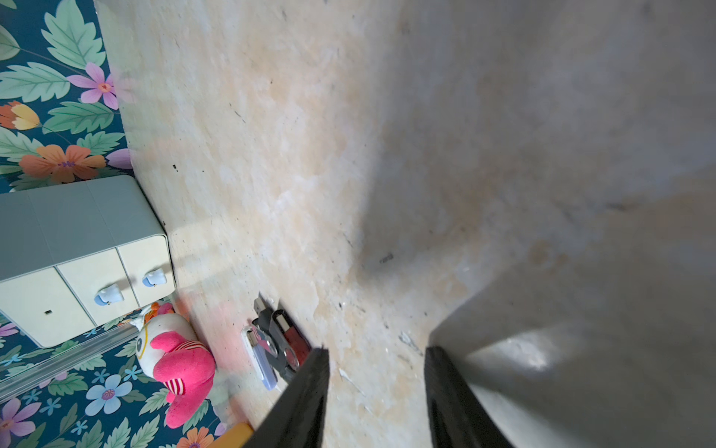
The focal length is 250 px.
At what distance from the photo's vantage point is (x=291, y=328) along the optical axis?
16.3 centimetres

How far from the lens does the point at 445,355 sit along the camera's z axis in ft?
0.28

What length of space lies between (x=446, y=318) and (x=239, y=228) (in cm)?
15.0

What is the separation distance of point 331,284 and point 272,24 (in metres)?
0.10

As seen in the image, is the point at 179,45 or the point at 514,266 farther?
the point at 179,45

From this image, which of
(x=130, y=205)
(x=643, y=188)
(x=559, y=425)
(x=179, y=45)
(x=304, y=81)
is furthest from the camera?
(x=130, y=205)

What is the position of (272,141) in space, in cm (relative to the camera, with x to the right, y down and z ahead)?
(-4.4, -3.5, 11.9)

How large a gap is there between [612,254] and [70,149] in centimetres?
60.4

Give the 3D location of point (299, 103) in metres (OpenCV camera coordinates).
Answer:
(-0.026, -0.043, 0.100)

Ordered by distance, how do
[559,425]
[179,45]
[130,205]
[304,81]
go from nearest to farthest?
1. [559,425]
2. [304,81]
3. [179,45]
4. [130,205]

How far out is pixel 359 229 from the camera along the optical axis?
9.8 centimetres

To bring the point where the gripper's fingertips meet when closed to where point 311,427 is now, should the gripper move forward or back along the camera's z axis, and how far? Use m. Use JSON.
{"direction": "back", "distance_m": 0.020}

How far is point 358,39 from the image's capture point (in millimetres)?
75

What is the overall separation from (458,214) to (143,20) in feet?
0.84

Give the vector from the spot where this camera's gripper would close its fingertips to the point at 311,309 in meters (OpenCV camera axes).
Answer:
(-0.031, -0.003, 0.047)

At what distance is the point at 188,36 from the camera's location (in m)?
0.14

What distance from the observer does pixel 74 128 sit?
368 millimetres

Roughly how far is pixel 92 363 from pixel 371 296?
0.90 metres

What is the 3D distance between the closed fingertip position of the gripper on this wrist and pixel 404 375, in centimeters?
2.2

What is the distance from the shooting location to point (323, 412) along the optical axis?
91mm

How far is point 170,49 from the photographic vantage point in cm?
16.5

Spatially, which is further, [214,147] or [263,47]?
[214,147]

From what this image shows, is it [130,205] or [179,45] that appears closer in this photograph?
[179,45]

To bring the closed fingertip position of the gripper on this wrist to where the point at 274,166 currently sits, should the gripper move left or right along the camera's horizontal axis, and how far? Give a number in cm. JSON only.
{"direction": "left", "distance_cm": 4.6}

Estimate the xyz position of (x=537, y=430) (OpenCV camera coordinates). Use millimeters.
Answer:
(51, 58, 74)

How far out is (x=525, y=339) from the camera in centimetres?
6.9

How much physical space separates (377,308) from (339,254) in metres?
0.03
